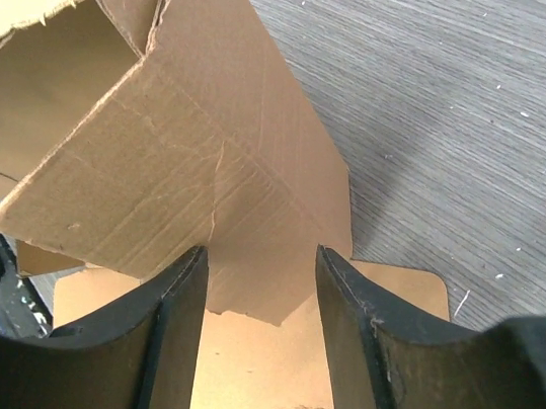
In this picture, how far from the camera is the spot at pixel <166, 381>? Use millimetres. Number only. 89
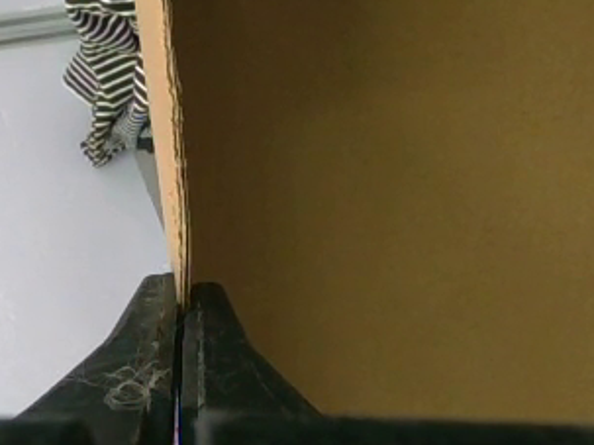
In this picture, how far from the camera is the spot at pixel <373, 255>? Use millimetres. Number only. 201
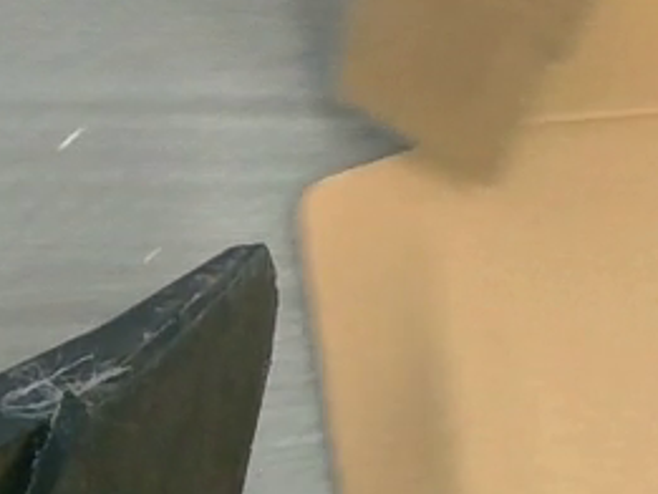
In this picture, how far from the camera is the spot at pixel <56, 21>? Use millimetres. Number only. 334
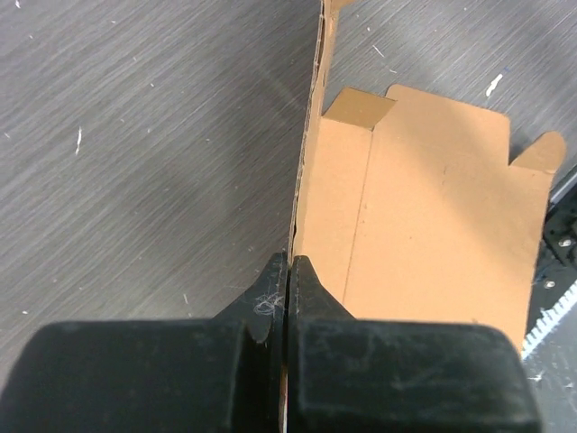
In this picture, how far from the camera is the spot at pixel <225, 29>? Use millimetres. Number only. 339
